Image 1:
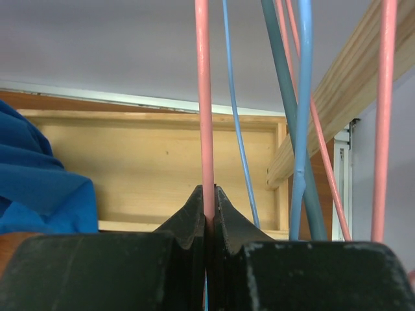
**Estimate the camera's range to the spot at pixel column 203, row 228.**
8.5 centimeters

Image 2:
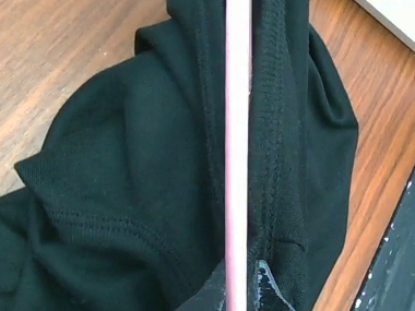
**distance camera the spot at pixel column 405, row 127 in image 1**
41.1 centimeters

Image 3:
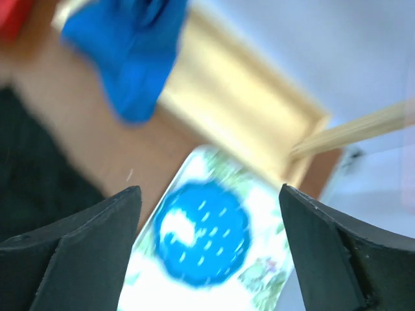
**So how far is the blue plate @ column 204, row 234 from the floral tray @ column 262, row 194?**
16.0 centimeters

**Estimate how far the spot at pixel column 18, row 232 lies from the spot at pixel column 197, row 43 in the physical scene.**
49.9 centimeters

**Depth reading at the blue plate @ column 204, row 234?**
48.7 centimeters

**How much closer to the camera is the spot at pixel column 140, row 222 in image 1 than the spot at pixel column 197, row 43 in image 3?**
8.0 centimeters

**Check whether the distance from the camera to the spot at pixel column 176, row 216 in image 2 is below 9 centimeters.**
no

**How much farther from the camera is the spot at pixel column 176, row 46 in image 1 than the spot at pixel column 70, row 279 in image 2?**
23.7 centimeters

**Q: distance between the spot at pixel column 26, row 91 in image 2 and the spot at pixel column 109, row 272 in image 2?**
11.8 centimeters

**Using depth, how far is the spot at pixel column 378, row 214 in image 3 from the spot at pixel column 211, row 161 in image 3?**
36.7 centimeters

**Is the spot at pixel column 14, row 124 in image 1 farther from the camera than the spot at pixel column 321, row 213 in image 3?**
yes

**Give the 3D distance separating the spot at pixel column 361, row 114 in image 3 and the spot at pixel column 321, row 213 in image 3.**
63.3 centimeters

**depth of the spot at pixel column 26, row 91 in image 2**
25.8 centimeters

